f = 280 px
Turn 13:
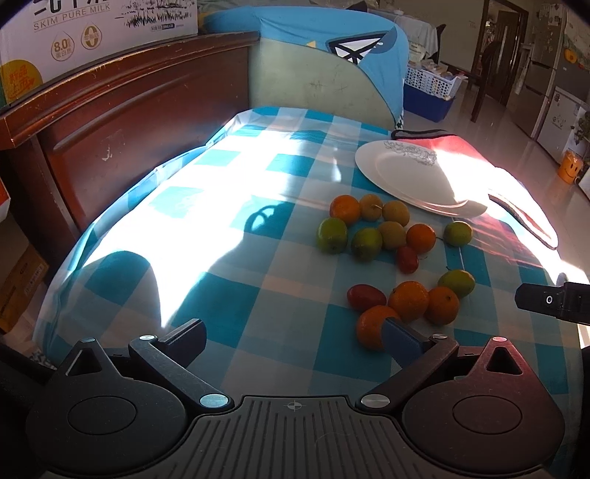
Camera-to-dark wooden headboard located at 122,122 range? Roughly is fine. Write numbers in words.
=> Two hundred thirty-one millimetres
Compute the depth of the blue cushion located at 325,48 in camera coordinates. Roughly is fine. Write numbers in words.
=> Four hundred fifteen millimetres
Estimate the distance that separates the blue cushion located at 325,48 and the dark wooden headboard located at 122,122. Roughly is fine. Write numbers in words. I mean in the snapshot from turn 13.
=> Three hundred ninety-four millimetres
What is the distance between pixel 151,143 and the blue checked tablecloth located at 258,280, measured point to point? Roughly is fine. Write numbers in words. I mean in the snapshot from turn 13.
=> Two hundred thirty-one millimetres
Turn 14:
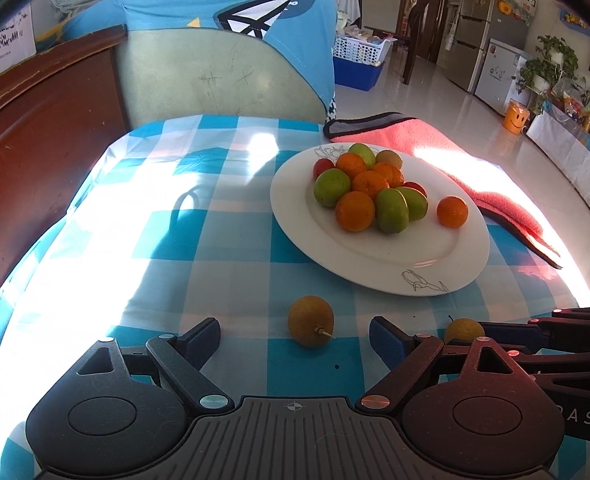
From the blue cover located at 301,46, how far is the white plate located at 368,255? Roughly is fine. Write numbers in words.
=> Two hundred eighty-eight millimetres
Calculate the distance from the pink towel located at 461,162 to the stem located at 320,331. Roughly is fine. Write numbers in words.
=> Two hundred seventy-nine millimetres
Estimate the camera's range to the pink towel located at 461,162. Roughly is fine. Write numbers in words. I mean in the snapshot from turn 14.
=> Two hundred eighty millimetres
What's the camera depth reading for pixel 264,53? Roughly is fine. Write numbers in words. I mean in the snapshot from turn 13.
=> Four hundred fifty millimetres
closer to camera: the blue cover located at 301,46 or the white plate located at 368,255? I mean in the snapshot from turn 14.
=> The white plate
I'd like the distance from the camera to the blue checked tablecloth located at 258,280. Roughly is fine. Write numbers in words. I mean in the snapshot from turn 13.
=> Two hundred thirty-one millimetres
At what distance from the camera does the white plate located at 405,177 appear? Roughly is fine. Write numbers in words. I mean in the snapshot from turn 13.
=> Three hundred fifty-five millimetres
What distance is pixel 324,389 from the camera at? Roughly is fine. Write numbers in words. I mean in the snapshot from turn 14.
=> One hundred forty-three millimetres
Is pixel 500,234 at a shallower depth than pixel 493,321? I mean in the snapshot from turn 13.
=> No
